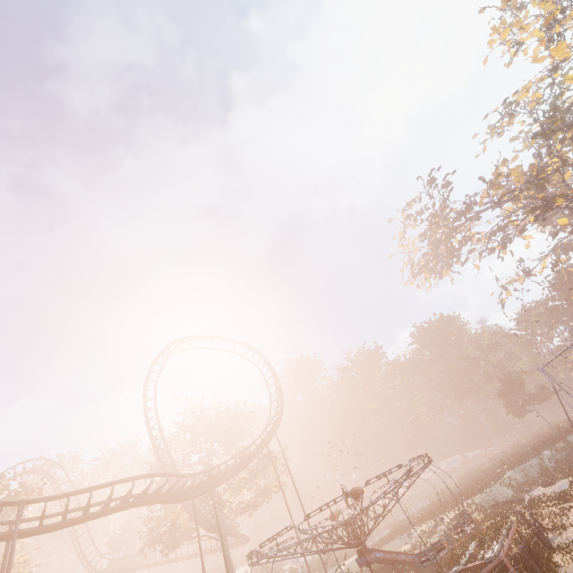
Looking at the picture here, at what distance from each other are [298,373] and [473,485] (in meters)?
53.8

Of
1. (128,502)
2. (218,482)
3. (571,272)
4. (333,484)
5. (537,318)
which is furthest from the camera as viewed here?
(333,484)

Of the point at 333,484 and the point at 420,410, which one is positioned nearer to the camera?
the point at 333,484

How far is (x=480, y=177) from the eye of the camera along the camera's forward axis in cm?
2616

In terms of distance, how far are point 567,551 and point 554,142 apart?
3468 centimetres

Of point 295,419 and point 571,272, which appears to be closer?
point 571,272

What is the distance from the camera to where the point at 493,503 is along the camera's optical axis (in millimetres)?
20469

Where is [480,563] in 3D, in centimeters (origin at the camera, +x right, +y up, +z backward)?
(642, -918, -949)

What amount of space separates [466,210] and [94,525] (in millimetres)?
79557

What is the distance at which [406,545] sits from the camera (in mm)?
23578

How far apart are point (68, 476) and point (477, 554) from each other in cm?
5216

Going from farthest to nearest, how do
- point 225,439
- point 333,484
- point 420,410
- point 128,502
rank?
point 420,410 → point 333,484 → point 225,439 → point 128,502

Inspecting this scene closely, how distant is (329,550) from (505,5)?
51387mm

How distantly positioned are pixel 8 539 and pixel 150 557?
5271 centimetres

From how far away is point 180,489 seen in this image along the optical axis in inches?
722

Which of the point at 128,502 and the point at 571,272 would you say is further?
the point at 571,272

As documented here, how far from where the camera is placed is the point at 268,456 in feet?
100

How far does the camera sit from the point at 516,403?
1721 inches

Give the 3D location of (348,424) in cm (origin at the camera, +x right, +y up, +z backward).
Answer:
(1541, -3425, -7094)

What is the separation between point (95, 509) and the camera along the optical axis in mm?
60906

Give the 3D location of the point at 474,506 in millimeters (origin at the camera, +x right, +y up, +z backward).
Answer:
(14096, -16519, -21531)

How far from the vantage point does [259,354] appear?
105 ft

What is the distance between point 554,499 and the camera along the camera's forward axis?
15.2m
